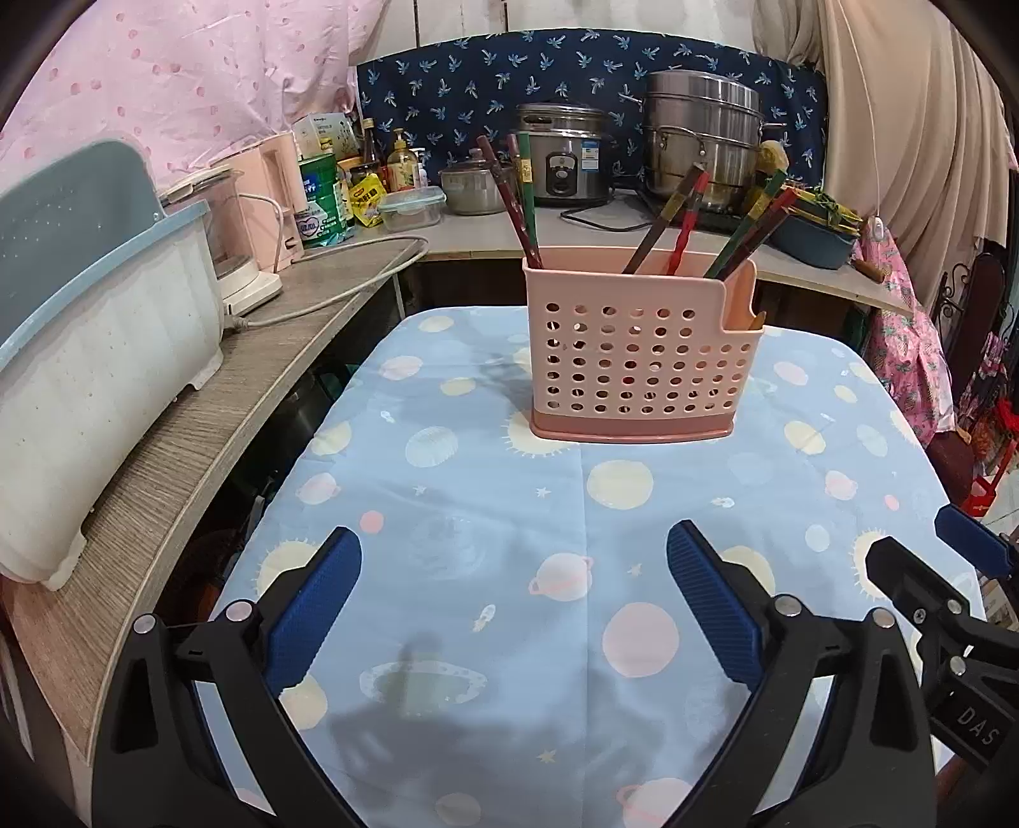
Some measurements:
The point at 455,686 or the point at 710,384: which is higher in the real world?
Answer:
It's the point at 710,384.
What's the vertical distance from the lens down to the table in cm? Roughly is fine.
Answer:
It's 24 centimeters up.
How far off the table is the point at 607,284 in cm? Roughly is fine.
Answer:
Its height is 14 centimeters.
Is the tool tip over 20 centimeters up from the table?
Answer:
No
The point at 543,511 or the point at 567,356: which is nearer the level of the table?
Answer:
The point at 543,511 is lower.
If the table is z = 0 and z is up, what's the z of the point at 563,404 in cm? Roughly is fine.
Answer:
It's 3 centimeters up.
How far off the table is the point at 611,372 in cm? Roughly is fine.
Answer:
It's 7 centimeters up.
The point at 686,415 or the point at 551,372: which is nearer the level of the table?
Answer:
It's the point at 686,415.
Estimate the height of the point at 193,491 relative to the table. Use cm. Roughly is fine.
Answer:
It's 7 centimeters up.
